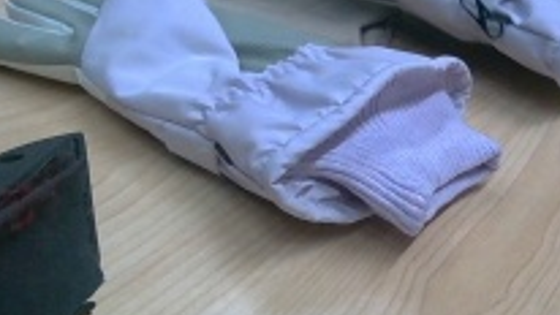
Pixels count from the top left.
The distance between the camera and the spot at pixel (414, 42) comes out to 34.3 cm.
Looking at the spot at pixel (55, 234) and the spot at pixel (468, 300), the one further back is the spot at pixel (468, 300).
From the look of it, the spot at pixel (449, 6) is 29.7 cm from the camera.
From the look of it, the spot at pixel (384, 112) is 20.2 cm from the camera.
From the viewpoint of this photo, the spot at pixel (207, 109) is 21.3 cm away.
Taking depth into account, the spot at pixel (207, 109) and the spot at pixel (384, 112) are 6.3 cm apart.
